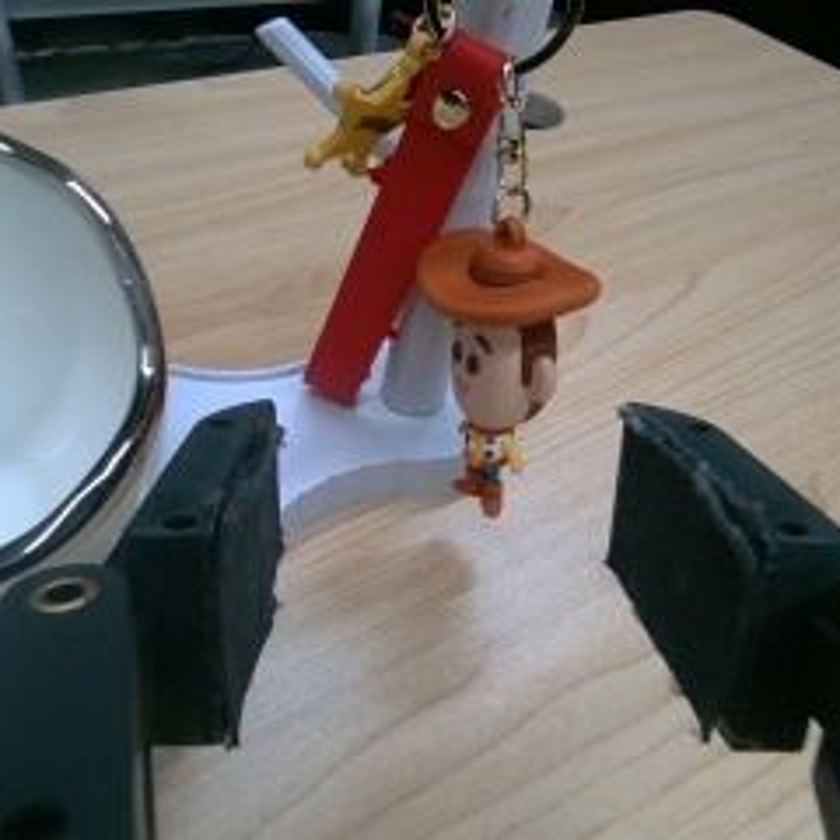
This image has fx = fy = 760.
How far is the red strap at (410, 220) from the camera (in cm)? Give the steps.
True size: about 1.6 cm
Opposite edges: (374, 203), (437, 234)
Size in the image = sqrt((437 - 374)^2 + (234 - 203)^2) = 70 px
Depth = focal length * true size / size in the image = 760 * 1.6 / 70 = 17.4 cm
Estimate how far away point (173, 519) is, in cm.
7.6
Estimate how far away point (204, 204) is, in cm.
31.6
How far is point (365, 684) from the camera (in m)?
0.183
